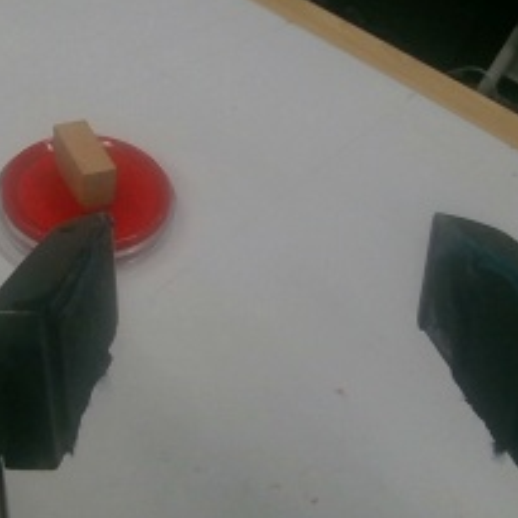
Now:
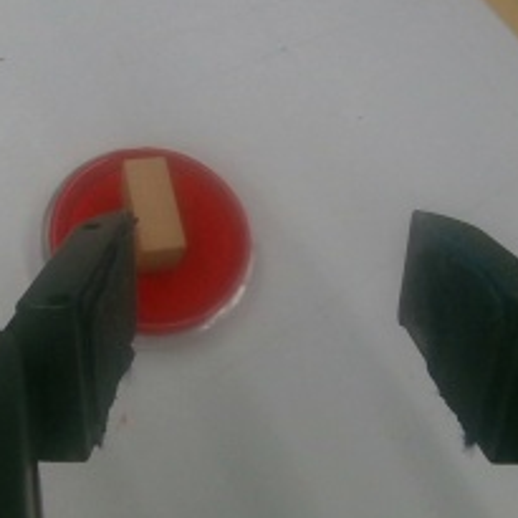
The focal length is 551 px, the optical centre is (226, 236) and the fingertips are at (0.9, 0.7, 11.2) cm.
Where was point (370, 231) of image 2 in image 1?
[268, 180]
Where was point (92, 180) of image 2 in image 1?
[29, 161]
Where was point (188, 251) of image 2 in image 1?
[119, 185]
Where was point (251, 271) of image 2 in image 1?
[175, 216]
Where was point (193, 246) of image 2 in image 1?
[122, 184]
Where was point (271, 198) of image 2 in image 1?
[181, 166]
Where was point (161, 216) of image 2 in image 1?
[92, 153]
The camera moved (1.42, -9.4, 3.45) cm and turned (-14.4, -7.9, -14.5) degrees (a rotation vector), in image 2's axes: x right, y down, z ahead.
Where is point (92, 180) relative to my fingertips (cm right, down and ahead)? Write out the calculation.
Same point in image 1: (29, 161)
Lens distortion: small
Without the rotation = (29, 161) rotated by (14.4, 7.9, 14.5) degrees = (142, -22)
Parallax in y = -22 - 180 = -202 px
Pixels from centre = -22 - 236 = -258 px
Depth = (focal length * move down - pixels from centre * move ahead) / parallax = (551 * (-9.4) - (-258) * 3.45) / (-202) = (-5179.4 - (-890.1)) / (-202) = -4289.3 / (-202) = 21.2 cm
Right of the camera = (x - centre x) * depth / focal length = (92 - 226) * 21.2 / 551 = -5.2 cm
Down from the camera = (y - centre y) * depth / focal length = (180 - 236) * 21.2 / 551 = -2.2 cm
Offset = (right, down, depth) - fingertips = (-5.2, -2.2, 21.2) - (0.9, 0.7, 11.2) = (-6.1, -2.9, 10.0) cm
Between the fingers? no
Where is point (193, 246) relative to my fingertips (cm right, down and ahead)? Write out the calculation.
Same point in image 1: (122, 184)
Lens distortion: small
Without the rotation = (122, 184) rotated by (14.4, 7.9, 14.5) degrees = (230, 24)
Parallax in y = 24 - 246 = -222 px
Pixels from centre = 24 - 236 = -212 px
Depth = (focal length * move down - pixels from centre * move ahead) / parallax = (551 * (-9.4) - (-212) * 3.45) / (-222) = (-5179.4 - (-731.4)) / (-222) = -4448 / (-222) = 20.0 cm
Right of the camera = (x - centre x) * depth / focal length = (193 - 226) * 20.0 / 551 = -1.2 cm
Down from the camera = (y - centre y) * depth / focal length = (246 - 236) * 20.0 / 551 = 0.4 cm
Offset = (right, down, depth) - fingertips = (-1.2, 0.4, 20.0) - (0.9, 0.7, 11.2) = (-2.1, -0.3, 8.8) cm
Between the fingers? no
